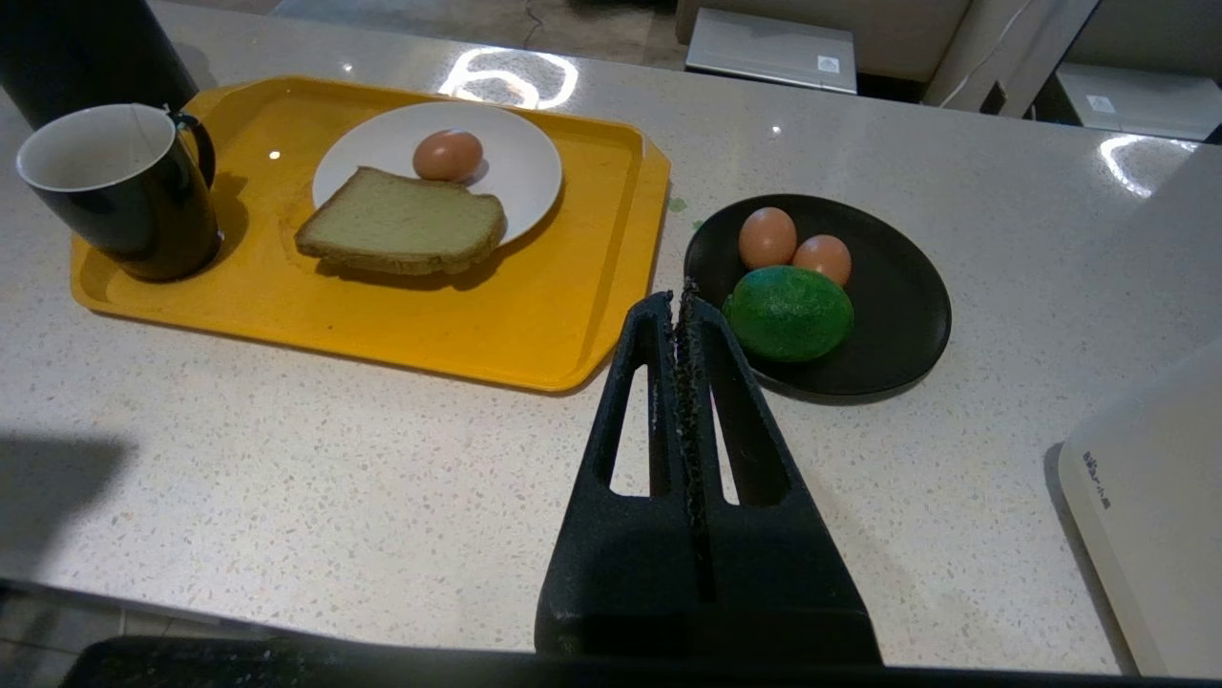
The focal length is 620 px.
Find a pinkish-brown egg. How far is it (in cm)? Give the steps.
Pixel: (821, 254)
Endpoints: (801, 245), (850, 267)
Apparent span = sqrt((850 - 801)^2 + (267 - 245)^2) = 54 px
Real span: about 3.8 cm
Depth = focal length * real span / apparent span = 620 * 3.8 / 54 = 43.6 cm
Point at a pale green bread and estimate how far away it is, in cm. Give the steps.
Pixel: (401, 225)
Endpoints: (317, 209), (499, 243)
Apparent span = sqrt((499 - 317)^2 + (243 - 209)^2) = 185 px
Real span: about 13.9 cm
Depth = focal length * real span / apparent span = 620 * 13.9 / 185 = 46.6 cm
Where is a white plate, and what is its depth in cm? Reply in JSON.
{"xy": [519, 180], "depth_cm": 52.0}
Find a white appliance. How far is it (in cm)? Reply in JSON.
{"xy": [1139, 469], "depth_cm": 32.0}
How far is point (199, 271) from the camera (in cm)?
46.1
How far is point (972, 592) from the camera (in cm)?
35.5
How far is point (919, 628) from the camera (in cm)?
34.2
